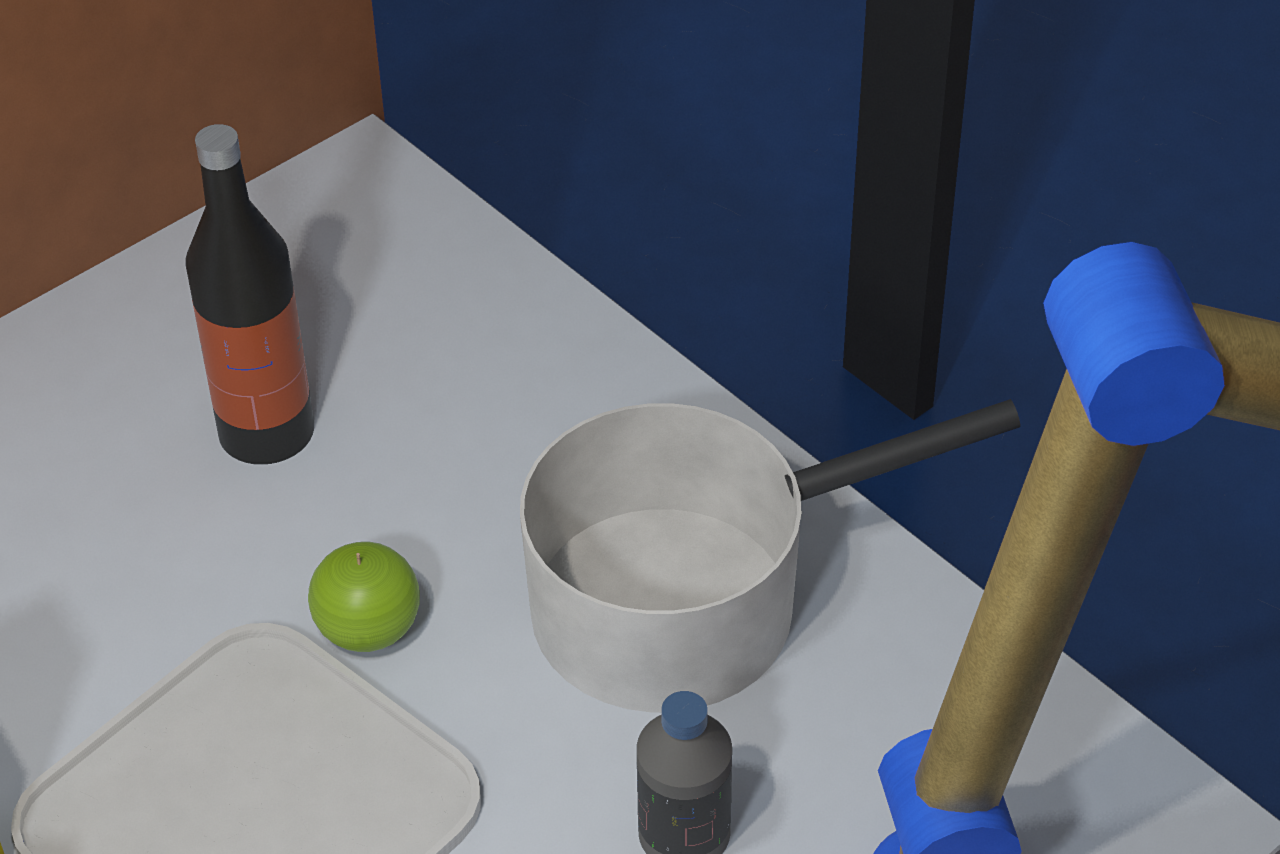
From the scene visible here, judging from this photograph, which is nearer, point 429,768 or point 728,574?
point 429,768

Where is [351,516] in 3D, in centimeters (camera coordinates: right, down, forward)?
(-22.1, 6.9, 198.2)

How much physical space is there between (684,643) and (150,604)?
0.418 m

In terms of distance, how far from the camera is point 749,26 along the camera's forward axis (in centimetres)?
380.3

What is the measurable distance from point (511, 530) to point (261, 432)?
0.687 feet

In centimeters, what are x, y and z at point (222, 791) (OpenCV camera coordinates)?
(-29.2, 25.5, 180.4)

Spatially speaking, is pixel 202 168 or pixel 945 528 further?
pixel 945 528

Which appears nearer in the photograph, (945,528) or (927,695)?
(927,695)

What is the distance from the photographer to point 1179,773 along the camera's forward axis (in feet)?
5.934

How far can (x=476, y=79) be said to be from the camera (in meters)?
3.727

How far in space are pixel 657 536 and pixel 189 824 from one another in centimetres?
41.5

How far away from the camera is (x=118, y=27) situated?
2.049 metres

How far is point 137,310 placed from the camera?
2.141 metres

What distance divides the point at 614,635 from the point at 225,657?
30.1cm

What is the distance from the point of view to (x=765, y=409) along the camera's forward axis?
3269 millimetres

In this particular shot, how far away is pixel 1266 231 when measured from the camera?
348.5cm

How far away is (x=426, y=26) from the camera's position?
3.812m

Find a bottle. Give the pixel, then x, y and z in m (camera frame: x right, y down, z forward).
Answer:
(246, 314), at (-0.290, -0.083, 1.902)
